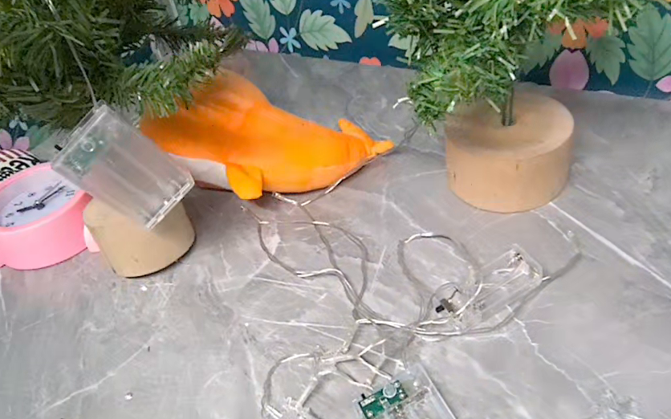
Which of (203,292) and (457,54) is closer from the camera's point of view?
(457,54)

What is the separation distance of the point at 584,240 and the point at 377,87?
329 millimetres

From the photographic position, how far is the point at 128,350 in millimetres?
410

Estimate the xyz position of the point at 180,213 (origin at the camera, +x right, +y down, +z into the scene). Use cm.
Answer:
(-13.5, 0.7, 49.2)

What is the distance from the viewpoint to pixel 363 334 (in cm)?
38.5

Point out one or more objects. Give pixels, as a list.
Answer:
- clear battery box (120,164)

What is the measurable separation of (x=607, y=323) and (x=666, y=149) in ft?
0.713

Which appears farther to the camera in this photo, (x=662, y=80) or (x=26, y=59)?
(x=662, y=80)

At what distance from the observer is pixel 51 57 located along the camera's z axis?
0.375 m

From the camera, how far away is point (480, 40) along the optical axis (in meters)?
0.359

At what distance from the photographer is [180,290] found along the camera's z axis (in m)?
0.452

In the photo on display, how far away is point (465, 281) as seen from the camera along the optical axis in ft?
1.339

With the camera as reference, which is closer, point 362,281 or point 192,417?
point 192,417

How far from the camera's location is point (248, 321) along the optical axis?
413 mm

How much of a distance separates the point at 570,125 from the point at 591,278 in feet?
0.419

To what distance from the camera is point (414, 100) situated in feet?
1.281

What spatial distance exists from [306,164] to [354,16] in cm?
28.1

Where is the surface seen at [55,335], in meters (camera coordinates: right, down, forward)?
(-0.223, 0.097, 0.435)
